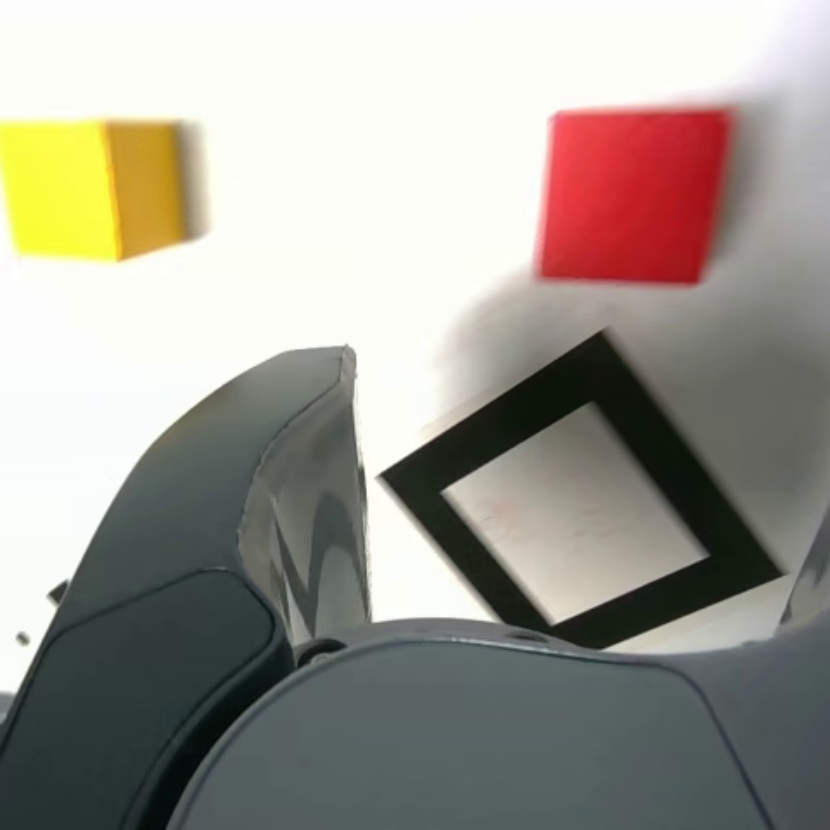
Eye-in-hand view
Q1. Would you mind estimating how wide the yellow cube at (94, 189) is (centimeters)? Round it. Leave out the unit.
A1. 4

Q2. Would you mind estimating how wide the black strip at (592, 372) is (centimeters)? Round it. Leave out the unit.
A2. 9

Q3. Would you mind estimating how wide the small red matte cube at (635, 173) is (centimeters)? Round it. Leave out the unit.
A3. 4

